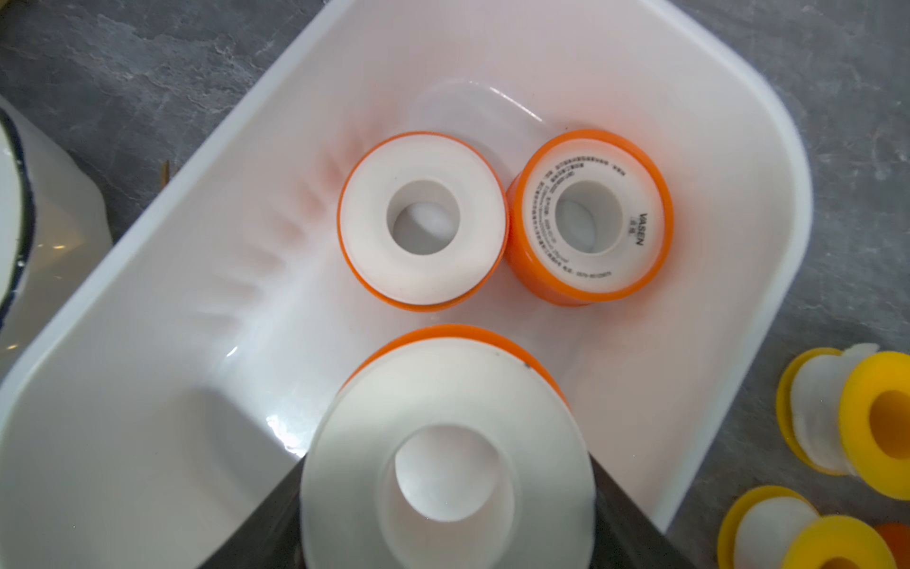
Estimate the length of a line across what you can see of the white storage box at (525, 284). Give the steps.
Actual size ≈ 20.2 cm
Endpoints: (83, 284), (789, 284)
Size in the image = 789 − 83 = 706 px
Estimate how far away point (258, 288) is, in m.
0.136
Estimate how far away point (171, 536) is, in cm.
11.2
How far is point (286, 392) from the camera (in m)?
0.145
